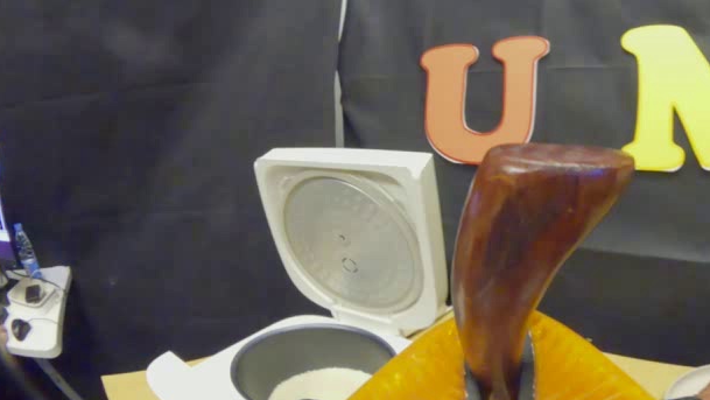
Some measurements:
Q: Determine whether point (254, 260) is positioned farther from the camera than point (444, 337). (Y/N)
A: Y.
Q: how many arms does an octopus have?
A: An octopus has eight arms.
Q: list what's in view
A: A white cooker, a glossy brown curved piece, an orange piece behind it, big cutout letters, a black backdrop, and a power strip with plugs and a bottle off to the left.
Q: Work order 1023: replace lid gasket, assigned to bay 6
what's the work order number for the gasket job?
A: It's work order 1023.
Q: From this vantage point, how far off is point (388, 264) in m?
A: 0.397 meters.
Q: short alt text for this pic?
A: Open white cooker against black backdrop
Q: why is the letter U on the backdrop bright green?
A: It isn't green, the U is an orange-red colour.
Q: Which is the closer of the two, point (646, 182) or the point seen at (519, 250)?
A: The point seen at (519, 250).
